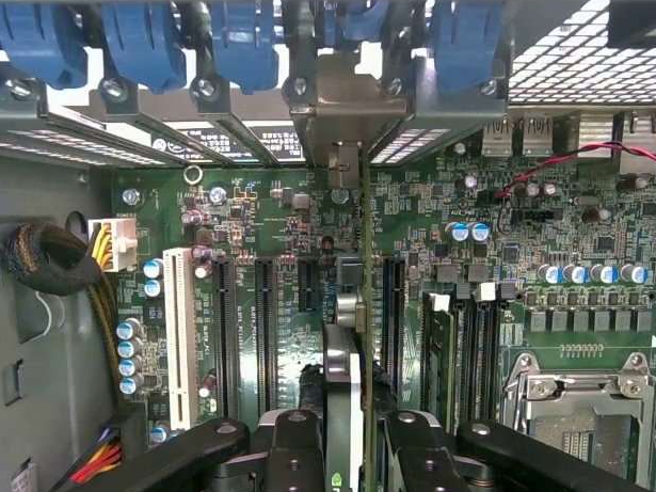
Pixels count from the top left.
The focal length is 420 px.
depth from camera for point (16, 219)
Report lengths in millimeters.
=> 147 millimeters.
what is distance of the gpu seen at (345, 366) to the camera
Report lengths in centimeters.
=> 13 centimeters.
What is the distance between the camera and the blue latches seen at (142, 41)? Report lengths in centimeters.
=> 8 centimeters.
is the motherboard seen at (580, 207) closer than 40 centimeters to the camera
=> Yes.
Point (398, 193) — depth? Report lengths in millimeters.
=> 201 millimeters.
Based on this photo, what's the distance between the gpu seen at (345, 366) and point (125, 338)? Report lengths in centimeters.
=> 12 centimeters.
